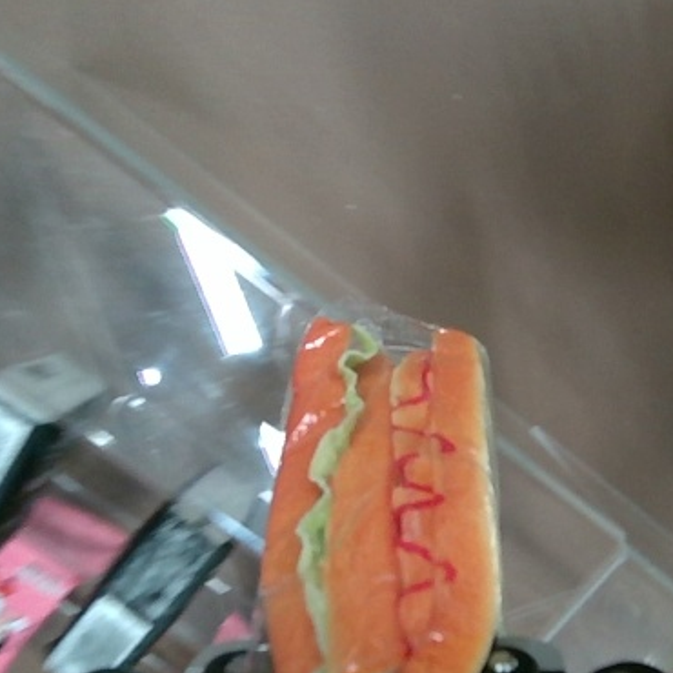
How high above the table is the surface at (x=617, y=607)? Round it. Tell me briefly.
Its height is 6 in.
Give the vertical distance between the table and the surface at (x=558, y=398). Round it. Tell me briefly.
It's 0 in up.
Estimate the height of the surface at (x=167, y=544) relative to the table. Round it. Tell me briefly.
Its height is 6 in.
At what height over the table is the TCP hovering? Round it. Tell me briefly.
I'd estimate 9 in.
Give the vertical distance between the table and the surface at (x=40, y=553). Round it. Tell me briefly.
Its height is 3 in.
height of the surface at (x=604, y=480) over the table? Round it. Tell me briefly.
Its height is 0 in.
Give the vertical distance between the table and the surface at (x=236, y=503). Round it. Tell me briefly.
It's 6 in up.
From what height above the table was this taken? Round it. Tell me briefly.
It's 14 in up.
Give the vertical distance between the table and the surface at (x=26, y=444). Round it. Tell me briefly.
It's 6 in up.
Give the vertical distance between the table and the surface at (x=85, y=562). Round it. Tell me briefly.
Its height is 2 in.
